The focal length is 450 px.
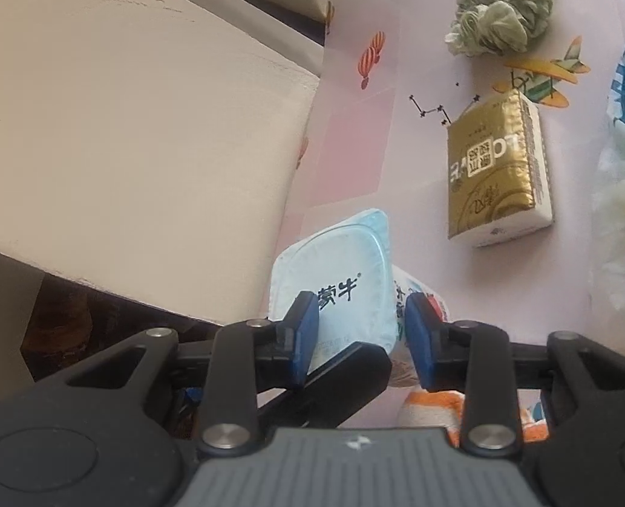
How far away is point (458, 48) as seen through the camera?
26.3cm

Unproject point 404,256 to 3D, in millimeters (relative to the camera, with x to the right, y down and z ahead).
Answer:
(59, 2, 290)

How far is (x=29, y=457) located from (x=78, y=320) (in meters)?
0.719

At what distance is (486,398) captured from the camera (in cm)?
6.6

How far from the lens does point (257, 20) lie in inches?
17.13

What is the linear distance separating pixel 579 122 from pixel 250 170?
0.310 m

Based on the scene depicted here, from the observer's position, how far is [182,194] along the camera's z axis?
397 mm

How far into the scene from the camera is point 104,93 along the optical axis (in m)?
0.349

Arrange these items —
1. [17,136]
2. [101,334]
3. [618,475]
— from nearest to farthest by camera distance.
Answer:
[618,475] < [17,136] < [101,334]

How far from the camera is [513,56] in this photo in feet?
0.829

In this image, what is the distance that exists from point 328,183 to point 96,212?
205 mm

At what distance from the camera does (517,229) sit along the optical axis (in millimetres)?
211

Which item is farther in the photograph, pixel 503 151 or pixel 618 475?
pixel 503 151

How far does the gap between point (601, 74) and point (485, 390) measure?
211 millimetres

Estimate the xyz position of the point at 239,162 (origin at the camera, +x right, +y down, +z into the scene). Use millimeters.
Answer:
(-71, -87, 429)

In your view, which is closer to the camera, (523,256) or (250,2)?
(523,256)

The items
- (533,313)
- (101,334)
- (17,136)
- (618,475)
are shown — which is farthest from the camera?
(101,334)

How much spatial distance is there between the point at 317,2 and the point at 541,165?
389mm

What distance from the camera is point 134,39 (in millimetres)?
359

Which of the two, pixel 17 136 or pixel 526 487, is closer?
pixel 526 487

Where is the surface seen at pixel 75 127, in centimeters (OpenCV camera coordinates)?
(-20.5, -10.0, 33.7)

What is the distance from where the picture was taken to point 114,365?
8.3 cm

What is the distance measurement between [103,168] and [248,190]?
144 millimetres
